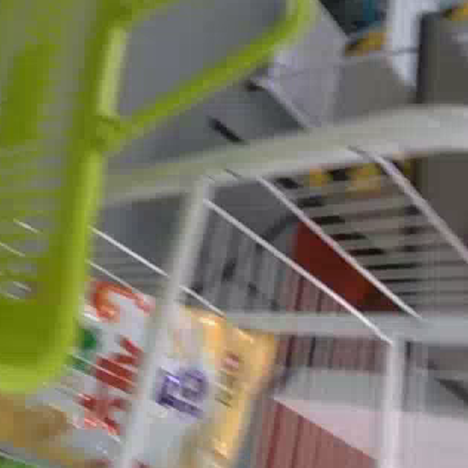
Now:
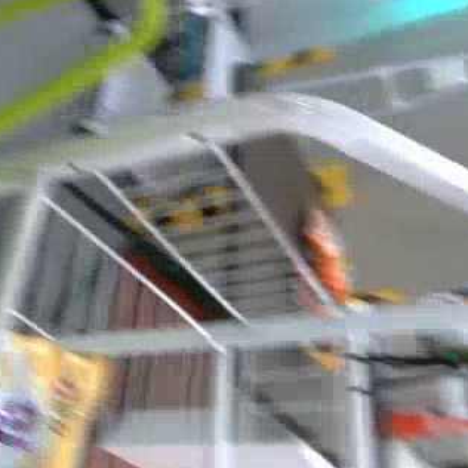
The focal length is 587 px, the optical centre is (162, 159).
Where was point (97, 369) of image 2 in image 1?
[262, 345]
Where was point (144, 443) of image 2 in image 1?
[313, 402]
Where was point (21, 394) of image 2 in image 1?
[192, 365]
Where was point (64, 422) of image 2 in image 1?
[230, 393]
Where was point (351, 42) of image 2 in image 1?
out of view
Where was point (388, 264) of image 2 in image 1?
out of view
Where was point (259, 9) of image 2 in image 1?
out of view
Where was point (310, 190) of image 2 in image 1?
out of view
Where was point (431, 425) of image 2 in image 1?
out of view
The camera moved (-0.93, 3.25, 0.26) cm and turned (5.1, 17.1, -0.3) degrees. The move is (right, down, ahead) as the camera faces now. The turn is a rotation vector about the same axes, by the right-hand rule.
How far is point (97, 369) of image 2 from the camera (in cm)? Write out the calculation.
In image 1: (262, 345)
Lens distortion: small
Without the rotation = (262, 345) rotated by (-5.1, -17.1, 0.3) degrees = (85, 403)
Shift in y = 403 - 369 = 34 px
Pixels from centre = 403 - 159 = 244 px
Depth = (focal length · move down - pixels from centre · move ahead) / shift = (587 · 3.25 - 244 · 0.26) / 34 = (1907.75 - 63.44) / 34 = 1844.31 / 34 = 54.2 cm
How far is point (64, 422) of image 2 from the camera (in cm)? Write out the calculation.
In image 1: (230, 393)
Lens distortion: small
Without the rotation = (230, 393) rotated by (-5.1, -17.1, 0.3) degrees = (51, 459)
Shift in y = 459 - 422 = 37 px
Pixels from centre = 459 - 159 = 300 px
Depth = (focal length · move down - pixels from centre · move ahead) / shift = (587 · 3.25 - 300 · 0.26) / 37 = (1907.75 - 78) / 37 = 1829.75 / 37 = 49.5 cm
